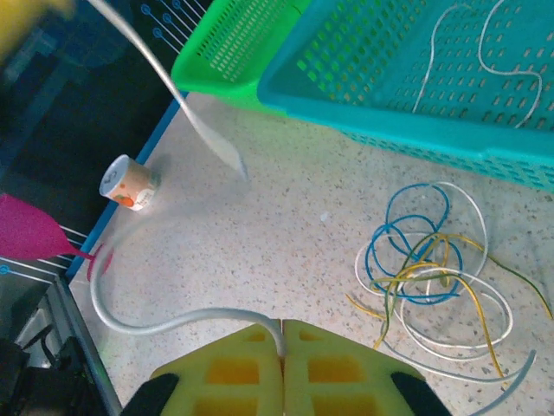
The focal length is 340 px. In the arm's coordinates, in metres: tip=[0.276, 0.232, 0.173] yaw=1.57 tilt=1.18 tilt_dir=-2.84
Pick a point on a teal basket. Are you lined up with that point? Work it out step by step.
Teal basket: at (347, 71)
Spot straight below the gripper: (444, 396)
Offset right in the image ≈ 0.003 m
Offset up in the image ≈ 0.261 m
Image right, in the arm's axes = (cos(yaw), sin(yaw)) = (cos(1.57), sin(1.57)) = (0.001, 1.000)
Image up, in the arm's axes = (-sin(yaw), cos(yaw)) = (-1.000, 0.001)
Move = offset right * image right + offset up * image up = 0.003 * (0.001, 1.000) + 0.261 * (-1.000, 0.001) = (-0.261, 0.003) m
Goal = tip + move = (0.276, 0.232) + (-0.261, 0.003) = (0.015, 0.235) m
Length of the move = sqrt((-0.261)^2 + 0.003^2) = 0.261 m
Lined up (within 0.02 m)? 0.261 >= 0.02, so no
